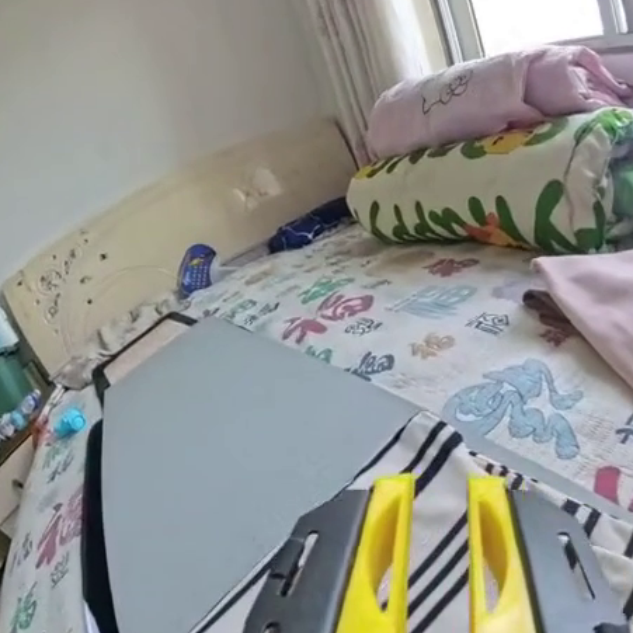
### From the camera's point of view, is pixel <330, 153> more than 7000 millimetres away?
No

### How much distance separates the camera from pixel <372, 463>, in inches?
About 22.2 inches

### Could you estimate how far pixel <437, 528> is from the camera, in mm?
About 420 millimetres

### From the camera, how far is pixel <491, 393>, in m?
About 0.647 metres

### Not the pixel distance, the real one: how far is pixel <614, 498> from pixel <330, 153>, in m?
About 3.463 metres

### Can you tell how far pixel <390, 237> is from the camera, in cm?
About 193.2 centimetres

